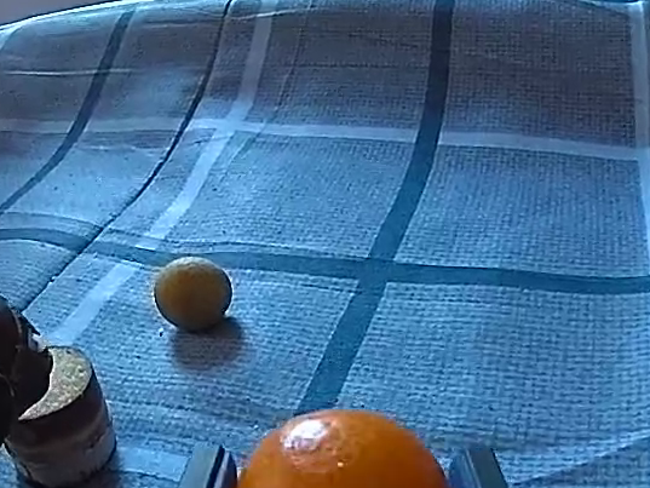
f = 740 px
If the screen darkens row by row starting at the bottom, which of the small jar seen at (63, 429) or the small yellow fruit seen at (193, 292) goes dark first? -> The small jar.
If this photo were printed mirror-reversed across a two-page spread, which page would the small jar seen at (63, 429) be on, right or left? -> Right.
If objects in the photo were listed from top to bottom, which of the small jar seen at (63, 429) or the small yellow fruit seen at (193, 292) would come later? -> The small jar.
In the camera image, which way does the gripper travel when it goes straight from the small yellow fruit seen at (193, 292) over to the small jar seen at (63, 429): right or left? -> Left.
